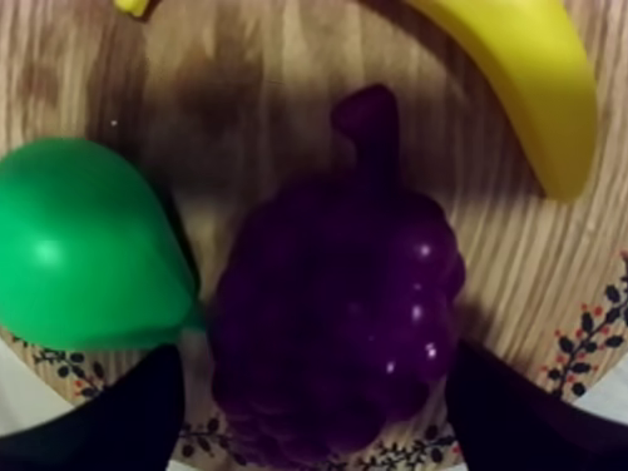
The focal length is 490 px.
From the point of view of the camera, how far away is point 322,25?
0.147 m

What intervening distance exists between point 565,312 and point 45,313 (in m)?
0.177

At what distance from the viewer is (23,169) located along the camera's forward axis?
0.387 ft

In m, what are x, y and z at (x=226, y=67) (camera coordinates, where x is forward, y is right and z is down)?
(0.155, -0.029, -0.057)

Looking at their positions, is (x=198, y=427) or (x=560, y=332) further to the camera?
(x=198, y=427)

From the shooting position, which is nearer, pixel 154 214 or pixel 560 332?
pixel 154 214

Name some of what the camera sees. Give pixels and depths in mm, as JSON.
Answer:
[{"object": "green pear", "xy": [73, 244], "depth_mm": 118}, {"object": "banana", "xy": [523, 77], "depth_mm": 119}]

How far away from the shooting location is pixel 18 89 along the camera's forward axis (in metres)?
0.161

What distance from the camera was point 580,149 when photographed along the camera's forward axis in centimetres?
12.5

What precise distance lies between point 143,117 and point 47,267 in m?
0.070

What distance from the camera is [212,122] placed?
16.1 centimetres

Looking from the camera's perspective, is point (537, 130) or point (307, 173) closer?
point (537, 130)

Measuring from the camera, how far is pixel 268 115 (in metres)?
0.159

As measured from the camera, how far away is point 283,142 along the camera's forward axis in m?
0.161

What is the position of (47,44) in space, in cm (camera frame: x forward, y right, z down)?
(15.6, -10.2, -7.4)

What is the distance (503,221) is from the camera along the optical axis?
0.160 metres

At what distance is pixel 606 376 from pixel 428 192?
0.387ft

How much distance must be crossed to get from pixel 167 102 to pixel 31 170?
5.8 centimetres
